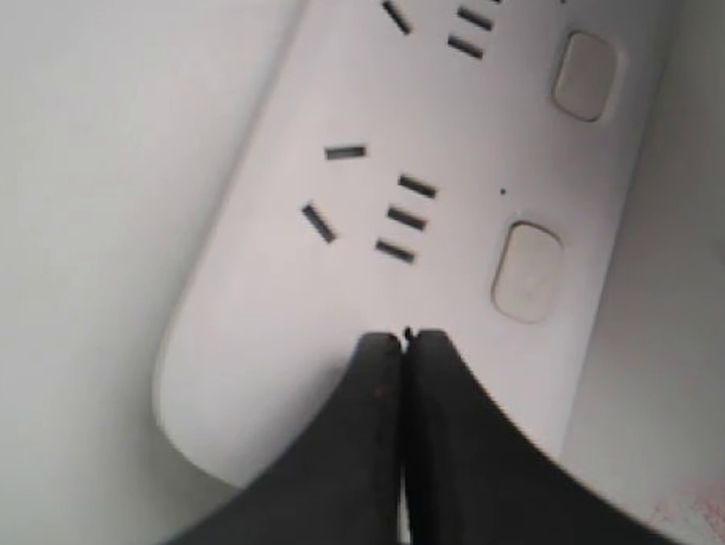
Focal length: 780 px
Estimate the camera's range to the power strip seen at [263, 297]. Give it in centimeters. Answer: 13.4
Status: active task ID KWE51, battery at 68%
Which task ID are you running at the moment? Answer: KWE51
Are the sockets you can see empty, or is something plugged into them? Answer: Empty
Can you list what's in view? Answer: A white power strip with sockets and buttons on a pale surface, the dark gripper fingers, and some reddish marks in the lower right corner.
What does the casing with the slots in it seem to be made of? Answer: White plastic
